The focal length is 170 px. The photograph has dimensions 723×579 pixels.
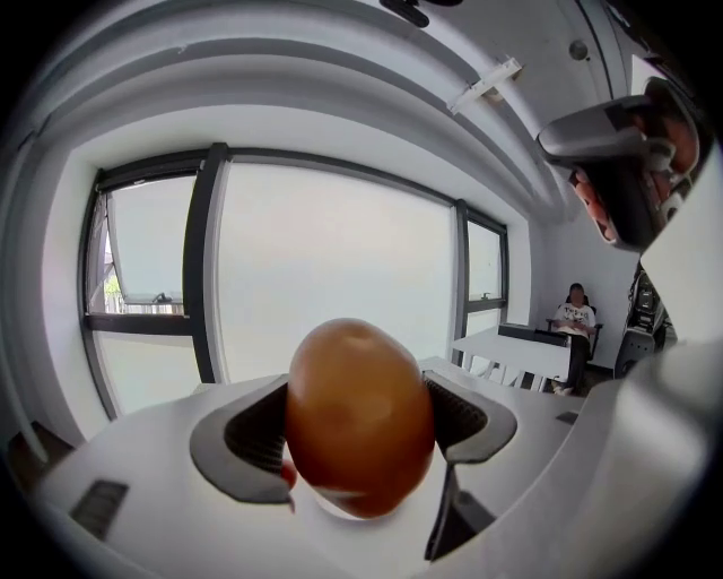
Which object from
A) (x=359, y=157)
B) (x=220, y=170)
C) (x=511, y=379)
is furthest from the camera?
(x=511, y=379)

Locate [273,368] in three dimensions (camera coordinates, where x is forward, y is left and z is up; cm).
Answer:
(78.0, 45.0, -39.7)

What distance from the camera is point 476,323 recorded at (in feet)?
4.576

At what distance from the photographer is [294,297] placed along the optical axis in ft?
2.658

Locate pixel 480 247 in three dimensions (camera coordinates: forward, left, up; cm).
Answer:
(136.4, -110.1, 40.7)

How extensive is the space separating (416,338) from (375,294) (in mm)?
465

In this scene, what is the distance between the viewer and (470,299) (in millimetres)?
1333

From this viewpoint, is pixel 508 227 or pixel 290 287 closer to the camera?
pixel 290 287

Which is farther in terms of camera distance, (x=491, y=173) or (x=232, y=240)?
(x=491, y=173)

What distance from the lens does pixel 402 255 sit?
105.7 centimetres

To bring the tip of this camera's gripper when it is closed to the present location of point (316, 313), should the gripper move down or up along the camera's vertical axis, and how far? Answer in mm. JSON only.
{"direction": "down", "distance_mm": 64}

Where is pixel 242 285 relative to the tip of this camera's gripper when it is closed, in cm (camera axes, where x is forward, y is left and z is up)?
(59.7, 56.6, 7.9)

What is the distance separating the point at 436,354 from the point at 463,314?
38.1cm

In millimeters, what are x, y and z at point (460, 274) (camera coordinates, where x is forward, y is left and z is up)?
(1221, -772, 132)

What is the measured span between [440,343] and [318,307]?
3.266 feet

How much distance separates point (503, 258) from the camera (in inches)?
60.70

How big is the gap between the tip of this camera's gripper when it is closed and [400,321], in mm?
1012

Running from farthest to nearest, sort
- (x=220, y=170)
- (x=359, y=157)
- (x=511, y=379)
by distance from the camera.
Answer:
(x=511, y=379) → (x=359, y=157) → (x=220, y=170)

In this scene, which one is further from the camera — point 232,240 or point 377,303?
point 377,303

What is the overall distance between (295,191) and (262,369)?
0.927m

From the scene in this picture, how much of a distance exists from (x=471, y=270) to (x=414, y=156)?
40.58 inches

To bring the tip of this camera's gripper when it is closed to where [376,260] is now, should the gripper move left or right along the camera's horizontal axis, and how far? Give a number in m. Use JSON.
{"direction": "right", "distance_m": 0.082}

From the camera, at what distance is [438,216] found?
117.9cm

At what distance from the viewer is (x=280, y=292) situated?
0.783 meters

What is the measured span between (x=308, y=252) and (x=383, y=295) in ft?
1.611

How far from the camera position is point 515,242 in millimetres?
1433

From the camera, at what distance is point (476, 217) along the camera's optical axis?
1.241 m
